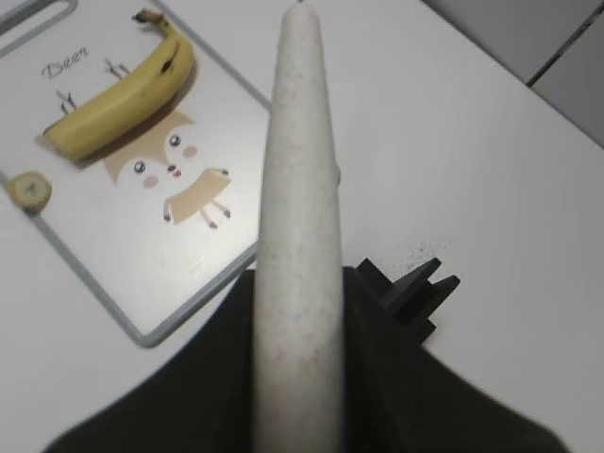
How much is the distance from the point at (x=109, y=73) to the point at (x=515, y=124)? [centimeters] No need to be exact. About 39 cm
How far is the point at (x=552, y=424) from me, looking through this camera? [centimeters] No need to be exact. About 37 cm
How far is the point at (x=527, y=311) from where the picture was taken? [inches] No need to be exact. About 15 in
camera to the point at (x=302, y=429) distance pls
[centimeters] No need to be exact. About 9 cm
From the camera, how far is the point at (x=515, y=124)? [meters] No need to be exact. About 0.44 m
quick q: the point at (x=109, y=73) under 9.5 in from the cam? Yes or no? No
